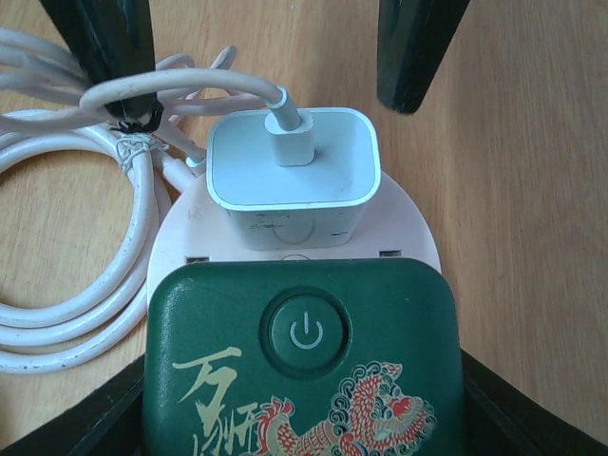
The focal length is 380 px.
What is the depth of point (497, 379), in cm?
6.7
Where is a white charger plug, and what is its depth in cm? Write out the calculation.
Pixel: (294, 189)
Edges: (207, 182), (381, 175)
Span in pixels = √((381 − 207)² + (182 − 175)²) = 174 px
True span ≈ 4.2 cm
Distance = focal length × true span / span in pixels = 380 × 4.2 / 174 = 9.2 cm
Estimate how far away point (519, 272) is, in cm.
15.7
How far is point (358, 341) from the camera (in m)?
0.06
